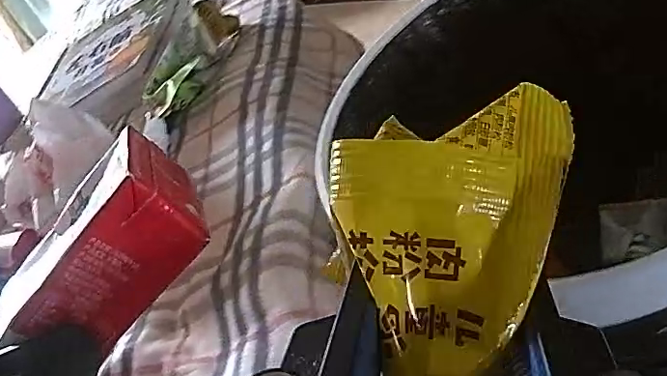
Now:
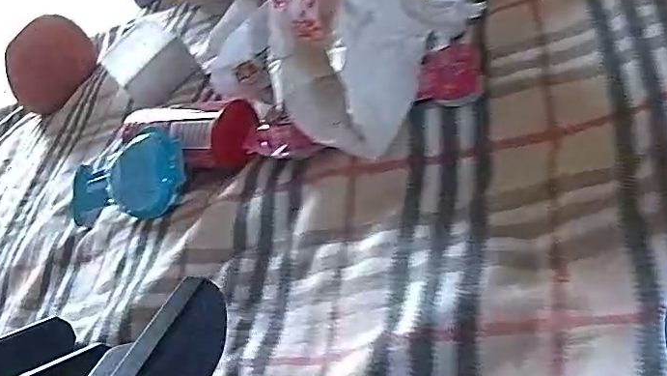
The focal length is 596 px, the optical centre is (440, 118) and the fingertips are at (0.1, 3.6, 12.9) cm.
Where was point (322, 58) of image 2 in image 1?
[53, 196]
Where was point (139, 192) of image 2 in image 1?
out of view
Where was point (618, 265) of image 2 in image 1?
[211, 322]
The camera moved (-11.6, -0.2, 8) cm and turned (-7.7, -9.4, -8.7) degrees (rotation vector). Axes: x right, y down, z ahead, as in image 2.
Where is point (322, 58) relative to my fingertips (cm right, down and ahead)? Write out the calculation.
Same point in image 1: (53, 196)
Lens distortion: too large to triangulate
Depth ≈ 22.5 cm
Right of the camera = (x - centre x) × depth / focal length = (322 - 440) × 22.5 / 596 = -4.5 cm
Down from the camera = (y - centre y) × depth / focal length = (58 - 118) × 22.5 / 596 = -2.3 cm
Offset = (right, down, depth) - fingertips = (-4.5, -2.3, 22.5) - (0.1, 3.6, 12.9) = (-4.6, -5.9, 9.6) cm
Would the fingertips close on that exact spot? no
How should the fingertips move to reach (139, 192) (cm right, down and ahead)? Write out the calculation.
Same point in image 1: out of view, so can't triangulate
Depth ≈ 26.5 cm
Right of the camera ≈ -14.8 cm
Down from the camera ≈ 3.6 cm
Offset = (right, down, depth) - fingertips = (-14.8, 3.6, 26.5) - (0.1, 3.6, 12.9) = (-14.9, 0.0, 13.6) cm
Would the fingertips close on that exact spot? no
